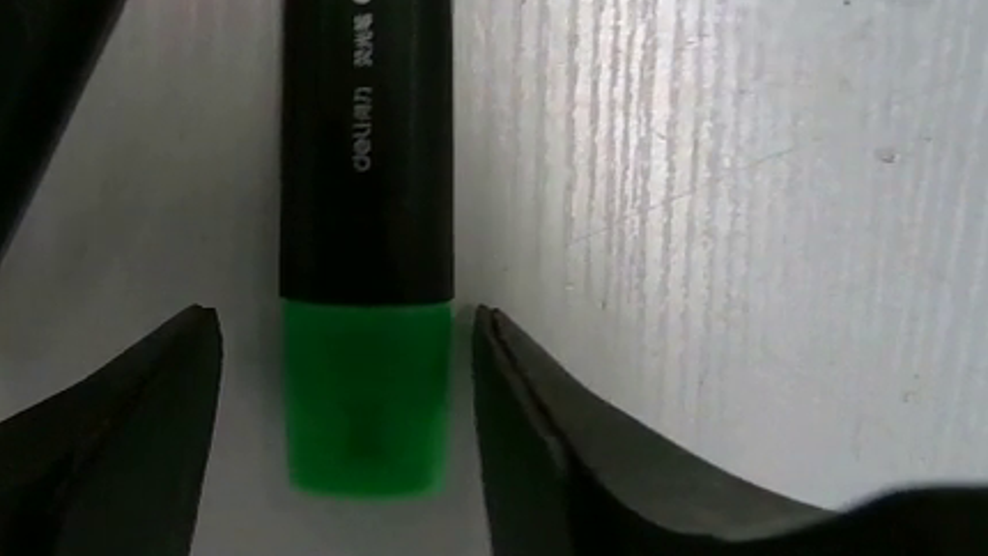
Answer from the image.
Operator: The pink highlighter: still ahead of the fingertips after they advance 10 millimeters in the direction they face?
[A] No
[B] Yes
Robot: B
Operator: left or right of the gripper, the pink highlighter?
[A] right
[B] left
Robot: B
